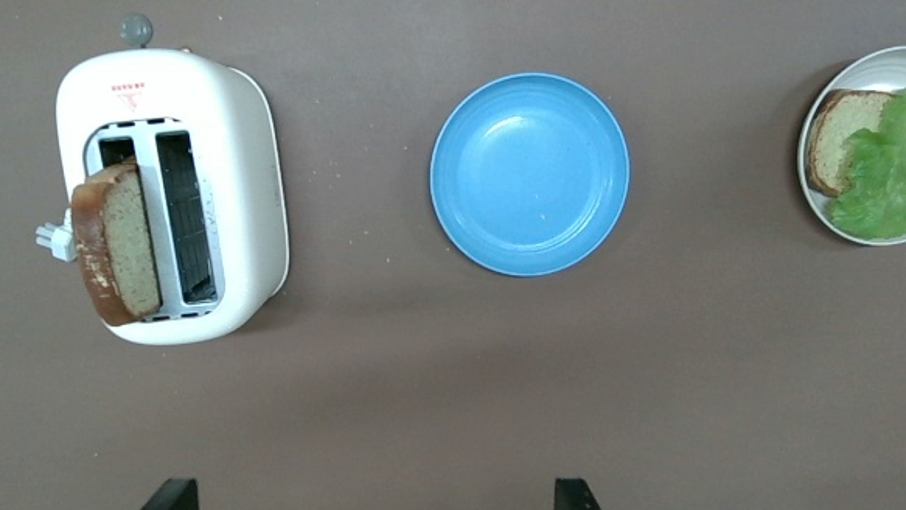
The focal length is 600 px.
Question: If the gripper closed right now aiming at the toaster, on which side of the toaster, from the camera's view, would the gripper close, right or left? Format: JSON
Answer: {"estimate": "right"}

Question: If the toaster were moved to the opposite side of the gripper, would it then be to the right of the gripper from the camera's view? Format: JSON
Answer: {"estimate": "yes"}

